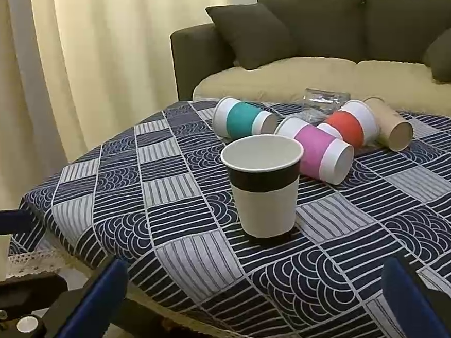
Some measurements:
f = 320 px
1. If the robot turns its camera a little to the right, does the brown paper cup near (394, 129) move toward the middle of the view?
yes
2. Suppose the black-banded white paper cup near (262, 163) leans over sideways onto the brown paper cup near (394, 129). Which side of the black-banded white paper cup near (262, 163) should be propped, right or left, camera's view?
right
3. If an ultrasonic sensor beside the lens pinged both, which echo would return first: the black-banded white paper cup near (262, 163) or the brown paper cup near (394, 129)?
the black-banded white paper cup
